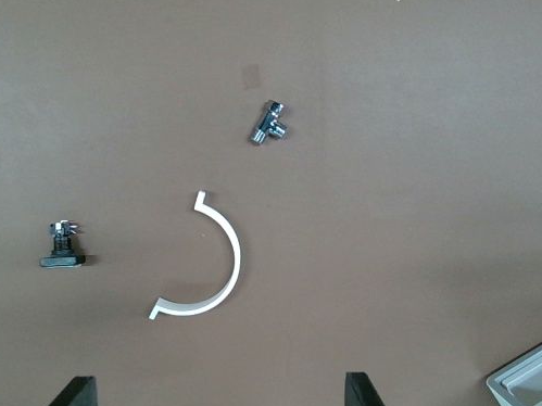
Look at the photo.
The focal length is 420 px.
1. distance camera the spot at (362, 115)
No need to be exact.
Approximately 58 cm.
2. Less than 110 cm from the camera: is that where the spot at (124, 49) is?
Yes.
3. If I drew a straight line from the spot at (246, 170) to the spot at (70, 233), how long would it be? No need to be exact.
Approximately 26 cm.
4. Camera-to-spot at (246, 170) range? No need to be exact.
Approximately 58 cm.
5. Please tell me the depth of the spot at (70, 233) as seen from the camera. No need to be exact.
Approximately 57 cm.
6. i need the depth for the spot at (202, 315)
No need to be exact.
Approximately 60 cm.
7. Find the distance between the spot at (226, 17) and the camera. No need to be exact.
Approximately 55 cm.
